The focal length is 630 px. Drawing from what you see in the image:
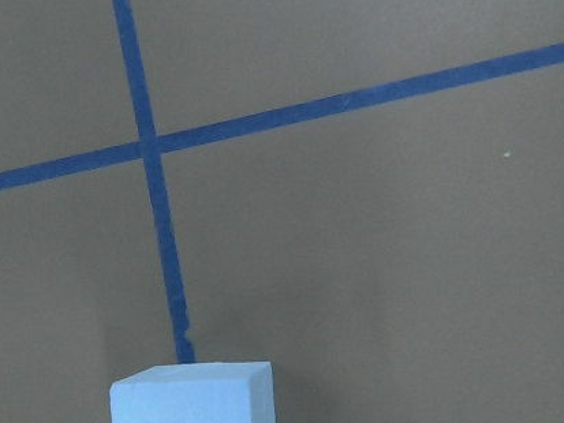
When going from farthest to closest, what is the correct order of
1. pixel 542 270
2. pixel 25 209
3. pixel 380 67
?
1. pixel 25 209
2. pixel 380 67
3. pixel 542 270

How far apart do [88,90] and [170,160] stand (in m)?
0.063

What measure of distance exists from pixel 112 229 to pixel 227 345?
0.089m

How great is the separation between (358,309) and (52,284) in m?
0.167

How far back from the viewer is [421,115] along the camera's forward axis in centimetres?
32.3

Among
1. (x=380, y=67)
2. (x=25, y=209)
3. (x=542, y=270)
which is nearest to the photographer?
(x=542, y=270)

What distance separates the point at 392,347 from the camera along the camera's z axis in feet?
1.027

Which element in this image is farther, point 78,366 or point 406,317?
point 78,366

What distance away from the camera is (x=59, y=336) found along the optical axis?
1.115ft

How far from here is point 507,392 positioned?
30.3 cm

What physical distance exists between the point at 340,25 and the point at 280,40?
0.032 m

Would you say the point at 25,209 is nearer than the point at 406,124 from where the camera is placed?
No

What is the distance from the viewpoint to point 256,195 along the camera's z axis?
33.2cm

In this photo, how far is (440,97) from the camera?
322mm

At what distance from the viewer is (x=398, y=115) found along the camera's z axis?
324 millimetres

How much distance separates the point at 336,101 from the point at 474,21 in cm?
8.0

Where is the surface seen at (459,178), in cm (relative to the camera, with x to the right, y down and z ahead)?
(8.9, -1.7, 31.7)

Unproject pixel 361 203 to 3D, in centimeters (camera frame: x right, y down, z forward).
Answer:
(4.0, -0.4, 32.3)

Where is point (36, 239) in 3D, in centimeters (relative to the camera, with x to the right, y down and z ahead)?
(-13.6, 1.6, 34.8)

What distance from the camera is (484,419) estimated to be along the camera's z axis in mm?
303

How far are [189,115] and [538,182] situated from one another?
0.599 feet

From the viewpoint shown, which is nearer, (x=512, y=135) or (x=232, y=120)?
(x=512, y=135)

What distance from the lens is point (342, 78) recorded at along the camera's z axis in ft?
1.084
